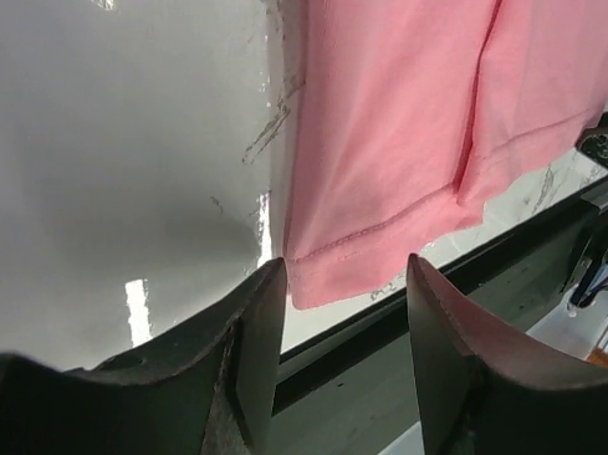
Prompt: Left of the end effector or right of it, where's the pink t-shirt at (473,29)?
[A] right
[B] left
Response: [A]

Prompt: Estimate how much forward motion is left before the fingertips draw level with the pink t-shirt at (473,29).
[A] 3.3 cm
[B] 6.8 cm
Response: [B]

